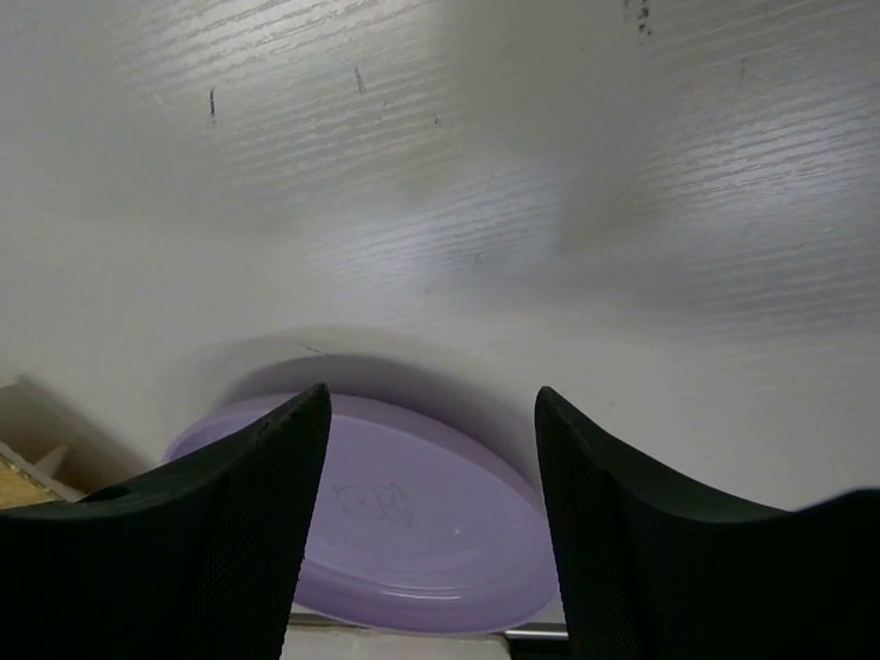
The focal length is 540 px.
the plate near (400, 523) separation from fingertips ... 6 inches
